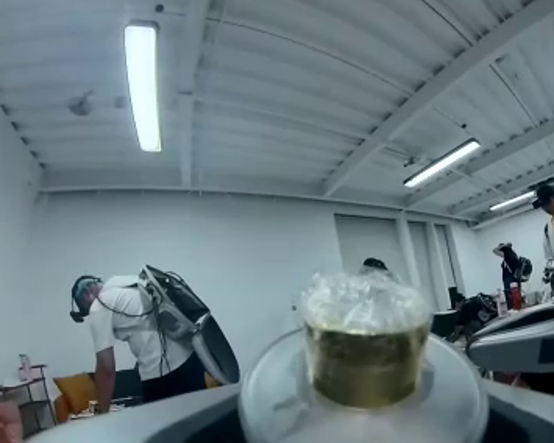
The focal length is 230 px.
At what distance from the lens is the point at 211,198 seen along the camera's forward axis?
132.96 inches

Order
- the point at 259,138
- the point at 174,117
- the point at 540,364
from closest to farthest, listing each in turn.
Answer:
the point at 540,364
the point at 174,117
the point at 259,138

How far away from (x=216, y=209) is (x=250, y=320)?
59.59 inches

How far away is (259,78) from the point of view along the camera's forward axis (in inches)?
78.84

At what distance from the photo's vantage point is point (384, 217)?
427.9cm

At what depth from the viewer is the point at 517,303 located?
3.672ft

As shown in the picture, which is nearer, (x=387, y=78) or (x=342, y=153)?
(x=387, y=78)

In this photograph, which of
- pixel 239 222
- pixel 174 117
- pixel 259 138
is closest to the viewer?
pixel 174 117

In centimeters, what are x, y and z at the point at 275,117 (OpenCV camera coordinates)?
(-5.2, -105.4, 245.0)

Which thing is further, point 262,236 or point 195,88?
point 262,236

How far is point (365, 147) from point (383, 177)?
3.498 ft

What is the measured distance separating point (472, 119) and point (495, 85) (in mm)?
582

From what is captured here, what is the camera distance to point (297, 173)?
3.489 metres

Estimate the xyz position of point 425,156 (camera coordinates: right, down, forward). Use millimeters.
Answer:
(2055, -1041, 2970)

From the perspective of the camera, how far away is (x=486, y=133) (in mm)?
2332

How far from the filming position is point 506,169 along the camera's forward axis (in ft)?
9.890

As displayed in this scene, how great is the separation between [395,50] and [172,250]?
3082 millimetres

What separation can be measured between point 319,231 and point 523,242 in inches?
189.24

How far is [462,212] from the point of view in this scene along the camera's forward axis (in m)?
4.394

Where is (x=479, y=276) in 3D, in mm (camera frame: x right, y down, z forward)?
(4732, 1183, 4078)

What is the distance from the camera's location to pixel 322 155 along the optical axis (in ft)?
10.057

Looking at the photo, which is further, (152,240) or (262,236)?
(262,236)

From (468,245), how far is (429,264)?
4.652 ft
